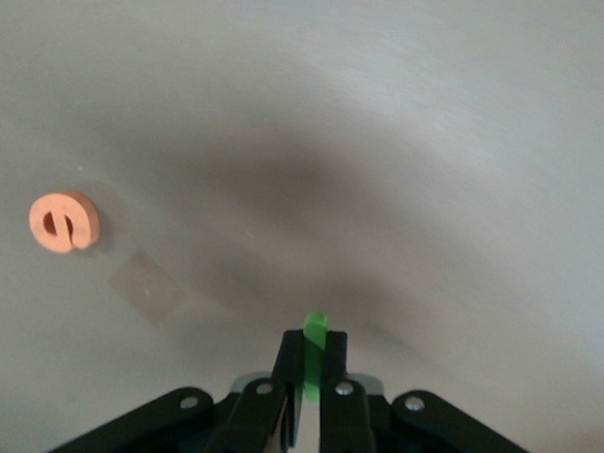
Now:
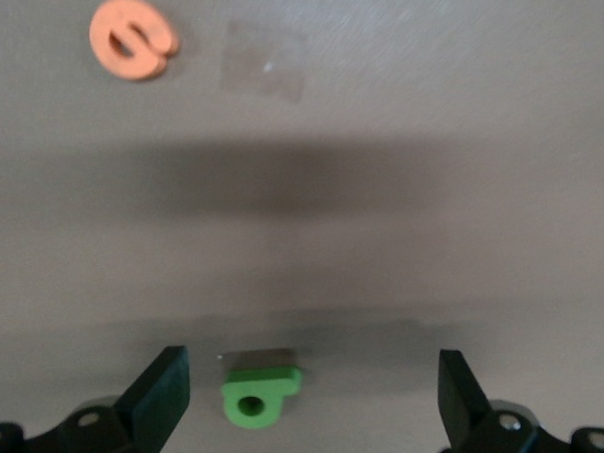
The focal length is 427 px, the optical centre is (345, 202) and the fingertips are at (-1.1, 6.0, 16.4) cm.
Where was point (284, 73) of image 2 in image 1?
[155, 303]
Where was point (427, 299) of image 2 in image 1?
out of view
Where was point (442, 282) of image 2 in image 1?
out of view
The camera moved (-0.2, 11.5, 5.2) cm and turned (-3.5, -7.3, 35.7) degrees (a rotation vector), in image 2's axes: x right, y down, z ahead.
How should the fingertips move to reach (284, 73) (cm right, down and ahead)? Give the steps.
In image 1: (155, 303)
Lens distortion: small
With the camera's turn undone = (155, 303) rotated by (3.5, 7.3, -35.7) degrees = (297, 345)
Shift in y = 345 - 73 = 272 px
Pixels from centre = 345 - 202 = 143 px
Depth = (focal length * move down - pixels from centre * move ahead) / shift = (427 * 11.5 - 143 * 5.2) / 272 = (4910.5 - 743.6) / 272 = 4166.9 / 272 = 15.3 cm
Right of the camera = (x - centre x) * depth / focal length = (284 - 345) * 15.3 / 427 = -2.2 cm
Down from the camera = (y - centre y) * depth / focal length = (73 - 202) * 15.3 / 427 = -4.6 cm
Offset = (right, down, depth) - fingertips = (-2.2, -4.6, 15.3) - (-1.1, 6.0, 16.4) = (-1.1, -10.6, -1.1) cm
Between the fingers? no
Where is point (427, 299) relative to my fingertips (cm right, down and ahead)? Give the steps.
In image 1: out of view, so can't triangulate
Depth by eye ≈ 17.4 cm
Right of the camera = (x - centre x) * depth / focal length = (427 - 345) * 17.4 / 427 = 3.3 cm
Down from the camera = (y - centre y) * depth / focal length = (299 - 202) * 17.4 / 427 = 4.0 cm
Offset = (right, down, depth) - fingertips = (3.3, 4.0, 17.4) - (-1.1, 6.0, 16.4) = (4.4, -2.0, 1.0) cm
Between the fingers? no
